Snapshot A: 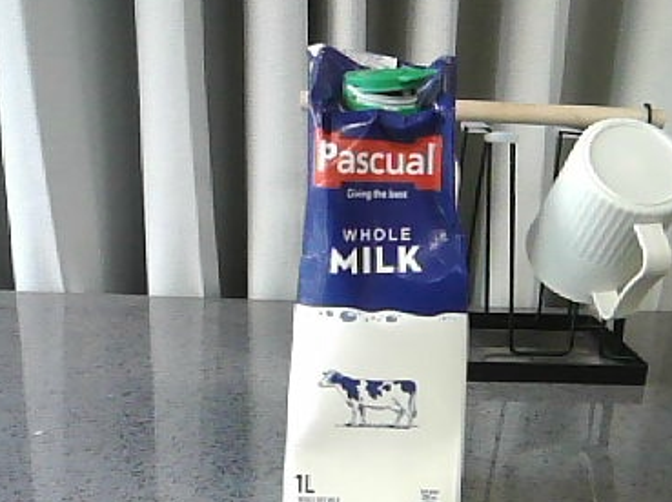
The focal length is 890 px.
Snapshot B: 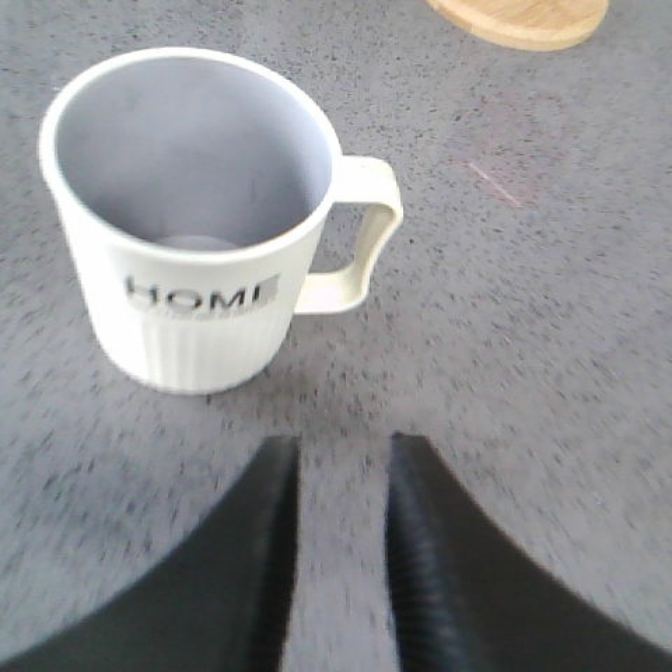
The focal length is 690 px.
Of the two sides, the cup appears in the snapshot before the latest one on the right.
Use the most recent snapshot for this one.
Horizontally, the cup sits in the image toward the left.
